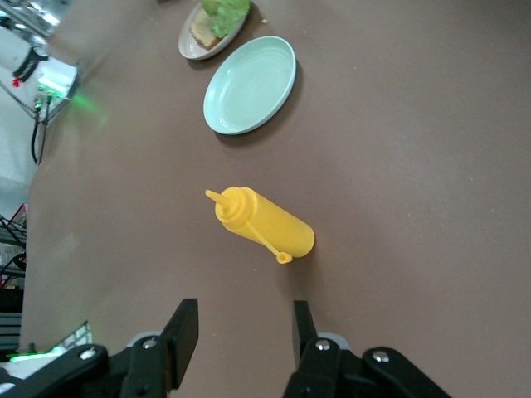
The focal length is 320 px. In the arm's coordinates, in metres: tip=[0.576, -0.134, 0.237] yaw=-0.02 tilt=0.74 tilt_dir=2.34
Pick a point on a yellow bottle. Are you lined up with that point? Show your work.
Yellow bottle: pixel (246, 213)
Spot straight below the gripper: (374, 321)
Offset right in the image: about -0.074 m
Offset up in the image: about 0.101 m
Image right, in the arm's axes = (cos(yaw), sin(yaw)) = (cos(-0.02), sin(-0.02)) = (1.000, -0.020)
Image up, in the arm's axes = (-sin(yaw), cos(yaw)) = (0.020, 1.000)
Move = offset right * image right + offset up * image up = -0.074 * (1.000, -0.020) + 0.101 * (0.020, 1.000) = (-0.072, 0.102) m
New position = tip + move = (0.576, -0.134) + (-0.072, 0.102) = (0.504, -0.032) m
Length of the move = sqrt((-0.072)^2 + 0.102^2) = 0.125 m
Lined up (within 0.02 m)? 0.125 >= 0.02, so no
